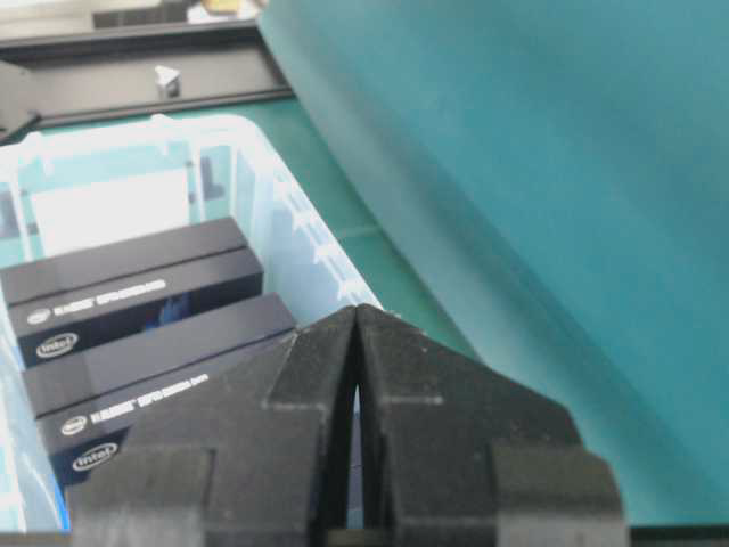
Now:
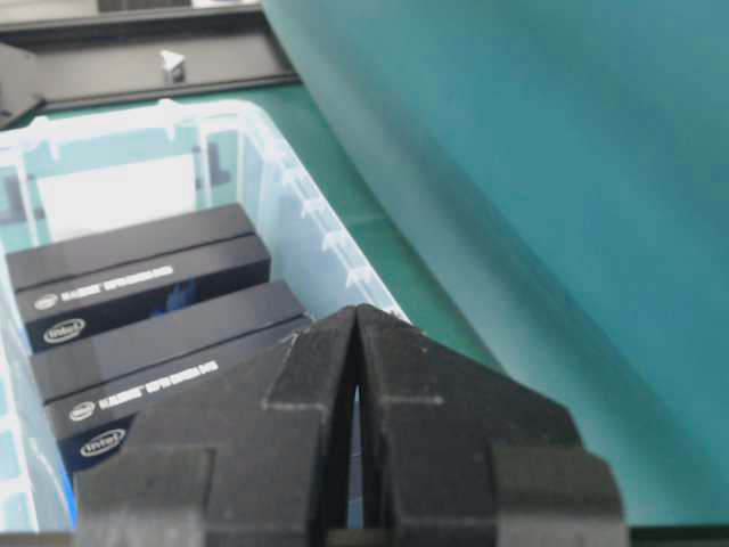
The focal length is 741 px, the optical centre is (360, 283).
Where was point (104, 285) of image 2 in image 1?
[96, 299]
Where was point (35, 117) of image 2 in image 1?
[29, 134]
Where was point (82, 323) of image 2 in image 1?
[75, 337]
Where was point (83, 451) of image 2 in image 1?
[75, 466]
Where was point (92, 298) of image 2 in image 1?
[84, 312]
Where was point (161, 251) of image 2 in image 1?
[153, 265]
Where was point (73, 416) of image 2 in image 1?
[65, 430]
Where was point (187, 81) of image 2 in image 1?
[181, 96]
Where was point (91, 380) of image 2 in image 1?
[83, 394]
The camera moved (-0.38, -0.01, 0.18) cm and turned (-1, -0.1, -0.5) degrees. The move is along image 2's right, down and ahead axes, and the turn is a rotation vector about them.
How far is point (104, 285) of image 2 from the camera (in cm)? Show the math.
Match in image 1: (96, 299)
Lens distortion: small
Corrected for the turn = (96, 299) rotated by (1, 0.1, 0.5) degrees = (97, 284)
Parallax in x = 97 - 104 = -7 px, too small to triangulate
Estimated depth ≈ 40.1 cm
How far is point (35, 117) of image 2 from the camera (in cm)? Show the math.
Match in image 1: (29, 134)
Lens distortion: small
Corrected for the turn = (29, 134) rotated by (1, 0.1, 0.5) degrees = (31, 118)
Parallax in x = 31 - 35 = -4 px, too small to triangulate
Estimated depth ≈ 64.9 cm
